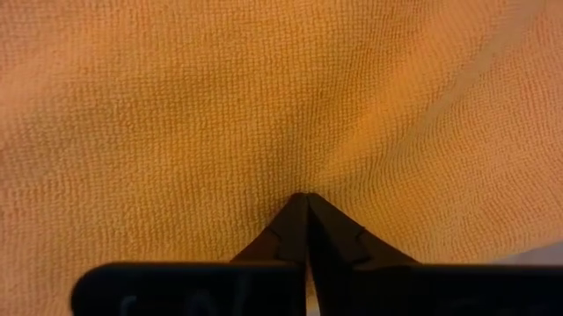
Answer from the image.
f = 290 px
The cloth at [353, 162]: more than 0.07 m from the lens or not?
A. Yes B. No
A.
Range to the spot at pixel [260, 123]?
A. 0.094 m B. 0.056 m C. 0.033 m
A.
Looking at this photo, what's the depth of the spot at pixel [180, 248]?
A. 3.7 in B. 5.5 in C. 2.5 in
A.
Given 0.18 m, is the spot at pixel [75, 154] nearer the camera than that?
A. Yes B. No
A.
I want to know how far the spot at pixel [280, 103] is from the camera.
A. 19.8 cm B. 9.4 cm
B.
